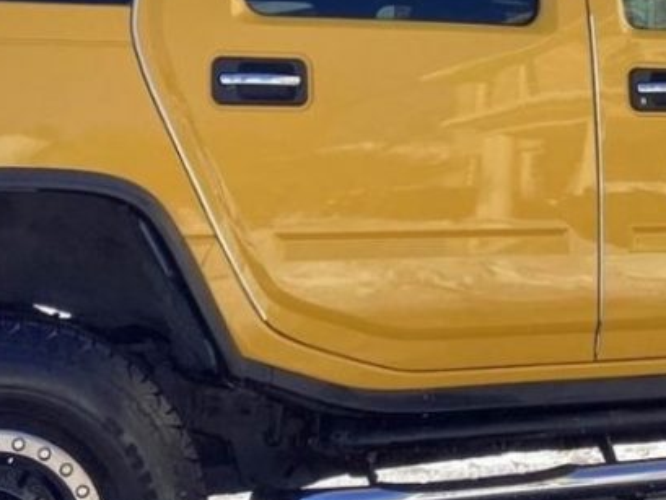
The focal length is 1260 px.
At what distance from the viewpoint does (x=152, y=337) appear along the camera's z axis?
11.5 ft

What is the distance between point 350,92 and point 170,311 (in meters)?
0.73

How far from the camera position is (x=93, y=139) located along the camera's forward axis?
308 centimetres

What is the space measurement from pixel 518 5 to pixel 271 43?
2.42ft

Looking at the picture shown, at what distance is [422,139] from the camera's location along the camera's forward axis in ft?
10.8

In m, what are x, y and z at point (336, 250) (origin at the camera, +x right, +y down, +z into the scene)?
(0.01, 0.00, 3.26)

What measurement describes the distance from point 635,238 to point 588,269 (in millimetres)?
163

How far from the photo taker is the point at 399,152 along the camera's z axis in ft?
10.7

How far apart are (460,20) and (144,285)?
43.5 inches

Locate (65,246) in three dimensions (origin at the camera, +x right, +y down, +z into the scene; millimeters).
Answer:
(-687, -11, 3275)

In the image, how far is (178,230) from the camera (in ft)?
10.3

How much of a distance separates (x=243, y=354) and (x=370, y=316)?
1.13 feet

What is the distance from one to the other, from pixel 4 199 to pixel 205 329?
1.97ft

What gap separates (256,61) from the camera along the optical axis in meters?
3.19

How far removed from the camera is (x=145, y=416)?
3160 mm

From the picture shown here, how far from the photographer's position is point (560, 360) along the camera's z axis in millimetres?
3515

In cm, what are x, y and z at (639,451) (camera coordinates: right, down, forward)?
(134, 88, 557)

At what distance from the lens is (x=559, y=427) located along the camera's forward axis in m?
3.52
